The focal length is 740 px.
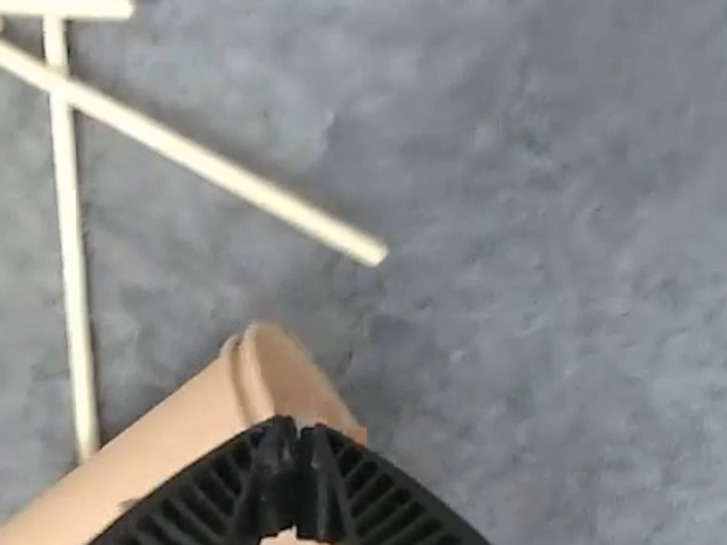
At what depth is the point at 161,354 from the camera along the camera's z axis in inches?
8.87

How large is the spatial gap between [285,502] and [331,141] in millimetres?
131

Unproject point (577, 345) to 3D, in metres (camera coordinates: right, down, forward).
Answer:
(0.066, 0.023, 0.229)

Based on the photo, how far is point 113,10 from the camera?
0.210 metres

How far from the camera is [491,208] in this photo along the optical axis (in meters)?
0.226

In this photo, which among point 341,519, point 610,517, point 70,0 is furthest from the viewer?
point 610,517

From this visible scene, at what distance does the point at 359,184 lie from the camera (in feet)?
0.736

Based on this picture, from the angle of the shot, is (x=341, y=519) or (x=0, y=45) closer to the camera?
(x=341, y=519)

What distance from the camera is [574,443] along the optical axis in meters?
0.231

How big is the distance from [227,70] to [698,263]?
0.152 meters

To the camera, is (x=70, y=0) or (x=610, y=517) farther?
(x=610, y=517)

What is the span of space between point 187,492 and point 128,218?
134 mm

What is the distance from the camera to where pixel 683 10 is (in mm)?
225

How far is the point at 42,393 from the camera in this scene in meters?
0.225

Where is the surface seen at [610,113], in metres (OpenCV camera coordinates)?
(0.073, -0.047, 0.226)

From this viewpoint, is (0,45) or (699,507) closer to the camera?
(0,45)

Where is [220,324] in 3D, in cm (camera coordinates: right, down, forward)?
(-4.3, 1.6, 22.5)

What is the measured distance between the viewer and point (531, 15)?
22.4 centimetres

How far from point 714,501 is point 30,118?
24.0 centimetres

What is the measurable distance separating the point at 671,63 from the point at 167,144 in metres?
0.150

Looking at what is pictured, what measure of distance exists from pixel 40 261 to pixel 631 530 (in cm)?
20.1

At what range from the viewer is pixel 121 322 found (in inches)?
8.84

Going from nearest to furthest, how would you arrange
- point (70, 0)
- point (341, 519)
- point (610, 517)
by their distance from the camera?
point (341, 519) → point (70, 0) → point (610, 517)
